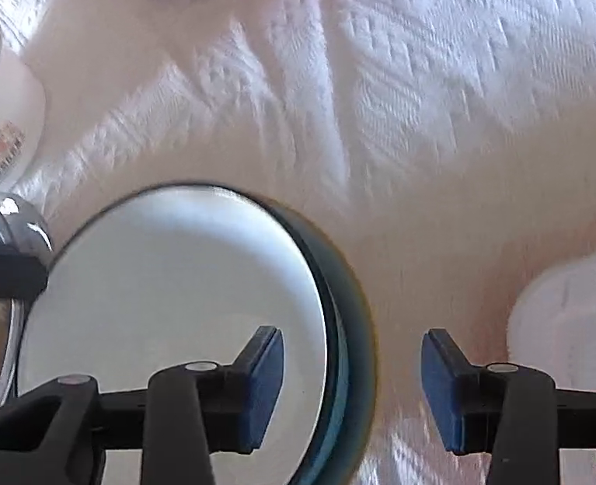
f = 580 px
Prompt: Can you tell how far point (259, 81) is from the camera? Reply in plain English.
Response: Roughly 34 cm.

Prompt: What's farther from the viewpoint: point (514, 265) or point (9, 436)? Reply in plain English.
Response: Farther: point (514, 265)

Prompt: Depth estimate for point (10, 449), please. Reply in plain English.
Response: Somewhere near 7 cm.

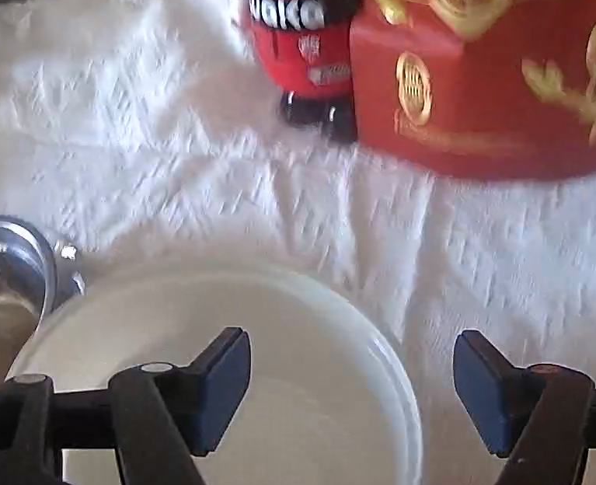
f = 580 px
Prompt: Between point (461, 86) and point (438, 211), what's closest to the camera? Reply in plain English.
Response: It's point (461, 86).

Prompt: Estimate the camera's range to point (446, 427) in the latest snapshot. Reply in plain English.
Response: Looks like 28 cm.

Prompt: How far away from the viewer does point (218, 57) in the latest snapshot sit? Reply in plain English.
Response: I'd estimate 49 cm.

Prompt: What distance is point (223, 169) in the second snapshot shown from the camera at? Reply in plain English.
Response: Estimated at 44 cm.

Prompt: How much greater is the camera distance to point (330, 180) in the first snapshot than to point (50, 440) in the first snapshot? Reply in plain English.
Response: Around 23 cm deeper.

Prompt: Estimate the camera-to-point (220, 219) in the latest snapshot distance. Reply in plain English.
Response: It's 41 cm away.

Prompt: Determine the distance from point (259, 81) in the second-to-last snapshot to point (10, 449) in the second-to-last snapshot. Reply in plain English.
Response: About 30 cm.

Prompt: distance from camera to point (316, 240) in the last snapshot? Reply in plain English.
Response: Its depth is about 38 cm.

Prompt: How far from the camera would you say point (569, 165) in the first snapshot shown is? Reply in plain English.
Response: 25 cm from the camera.

